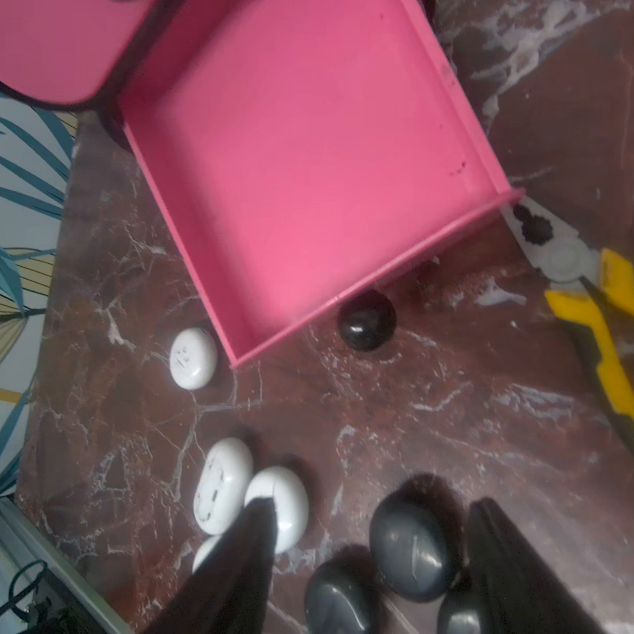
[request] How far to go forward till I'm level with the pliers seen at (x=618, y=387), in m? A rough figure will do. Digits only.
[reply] 0.06
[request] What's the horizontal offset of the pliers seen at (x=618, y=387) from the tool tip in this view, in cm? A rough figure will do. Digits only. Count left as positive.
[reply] -10
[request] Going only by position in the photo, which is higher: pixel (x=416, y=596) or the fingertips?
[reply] the fingertips
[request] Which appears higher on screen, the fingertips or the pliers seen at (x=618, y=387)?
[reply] the pliers seen at (x=618, y=387)
